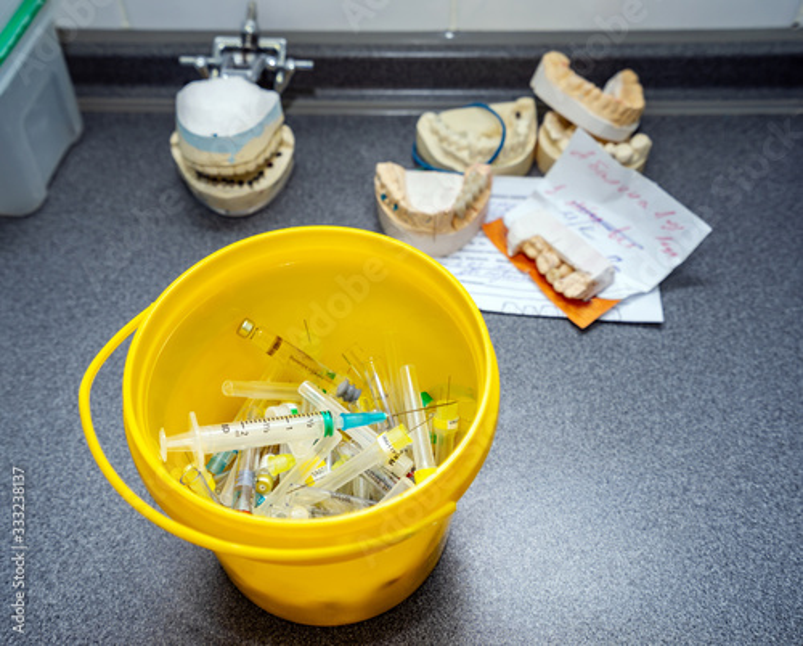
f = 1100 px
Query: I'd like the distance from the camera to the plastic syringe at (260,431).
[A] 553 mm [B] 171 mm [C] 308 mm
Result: A
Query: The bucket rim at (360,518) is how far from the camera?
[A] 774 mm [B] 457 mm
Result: B
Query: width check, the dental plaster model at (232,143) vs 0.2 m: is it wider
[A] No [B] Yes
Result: A
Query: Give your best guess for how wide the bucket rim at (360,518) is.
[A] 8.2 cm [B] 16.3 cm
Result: B
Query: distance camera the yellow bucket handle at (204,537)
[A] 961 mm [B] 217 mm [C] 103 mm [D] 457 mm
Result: D
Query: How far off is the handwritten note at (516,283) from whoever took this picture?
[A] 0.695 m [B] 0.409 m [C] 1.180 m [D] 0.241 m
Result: A
